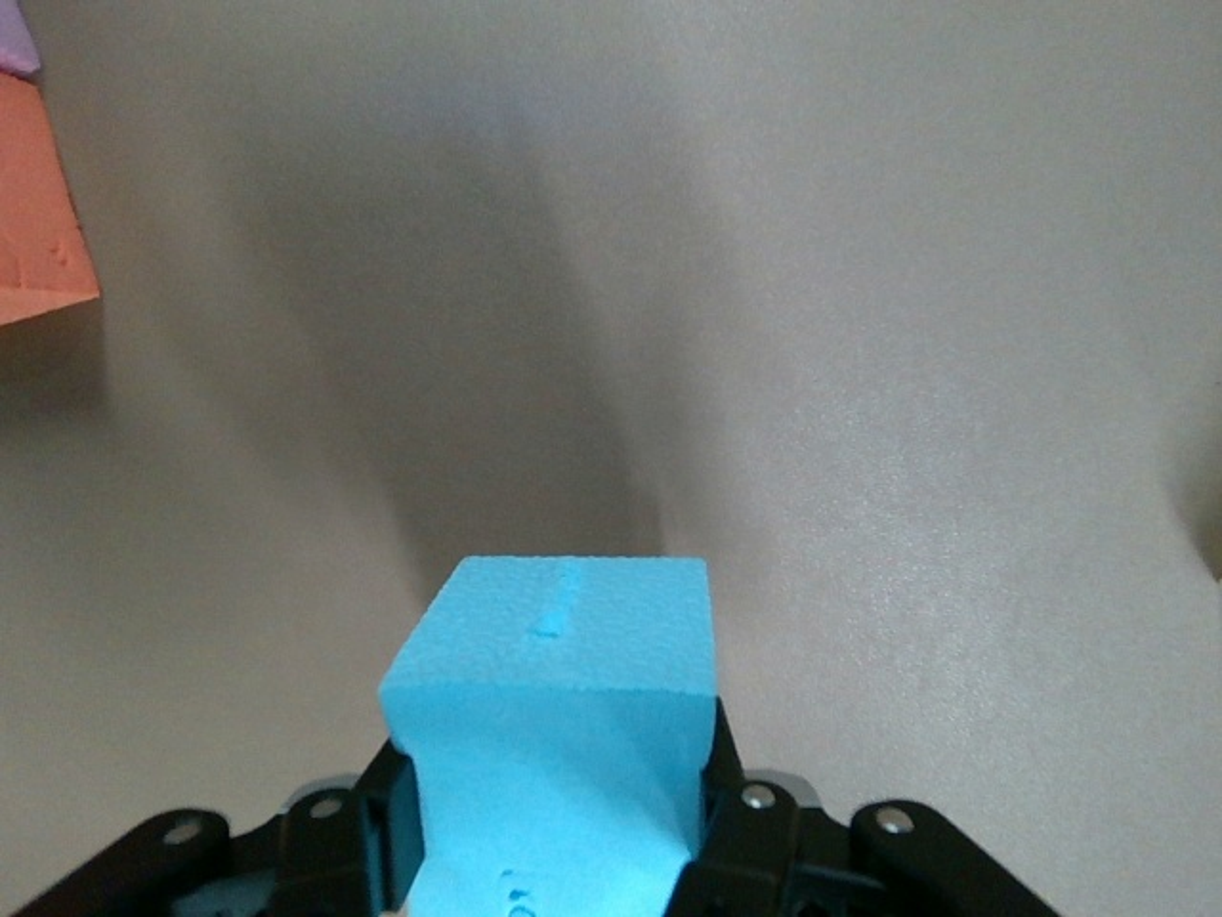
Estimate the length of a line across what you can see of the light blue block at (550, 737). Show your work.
True size ≈ 5.5 cm
Edge pixels: (392, 737), (711, 737)
Size in the image = 711 − 392 = 319 px
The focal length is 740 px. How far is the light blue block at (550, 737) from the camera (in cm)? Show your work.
Depth = focal length × true size / size in the image = 740 × 5.5 / 319 = 12.8 cm
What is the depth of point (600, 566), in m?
0.172
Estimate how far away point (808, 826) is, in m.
0.112
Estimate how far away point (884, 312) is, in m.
0.194
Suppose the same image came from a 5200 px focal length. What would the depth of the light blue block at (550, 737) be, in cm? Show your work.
Depth = focal length × true size / size in the image = 5200 × 5.5 / 319 = 89.7 cm
